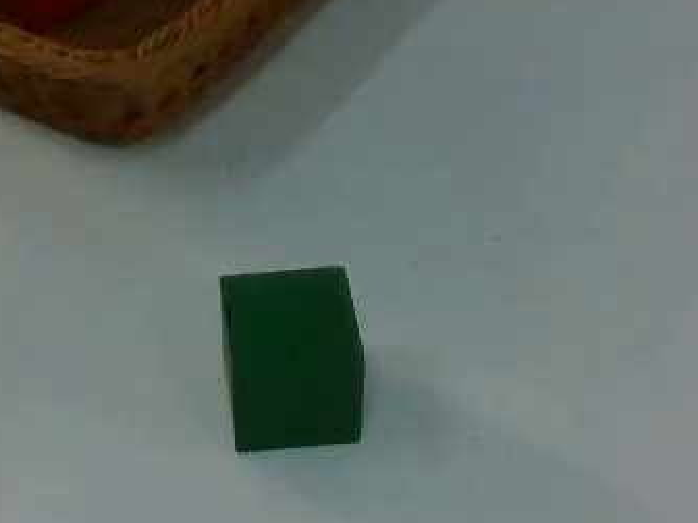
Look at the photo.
To centre the basket located at <109, 77> in the shot, which way should the camera pan, right or left? -> left
Would you need to subtract from the basket located at <109, 77>'s x-coordinate to reach the centre's x? -> no
